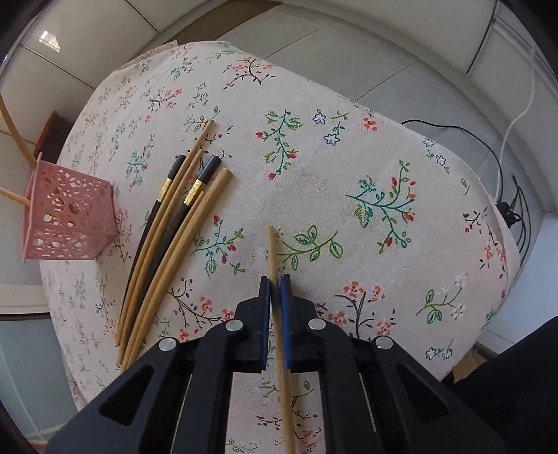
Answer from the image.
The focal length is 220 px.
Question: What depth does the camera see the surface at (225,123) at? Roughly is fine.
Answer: 152 millimeters.

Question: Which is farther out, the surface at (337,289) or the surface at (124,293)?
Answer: The surface at (124,293).

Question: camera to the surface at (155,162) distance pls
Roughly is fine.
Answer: 170 millimeters.

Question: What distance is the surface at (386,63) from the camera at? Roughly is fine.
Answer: 379 millimeters.

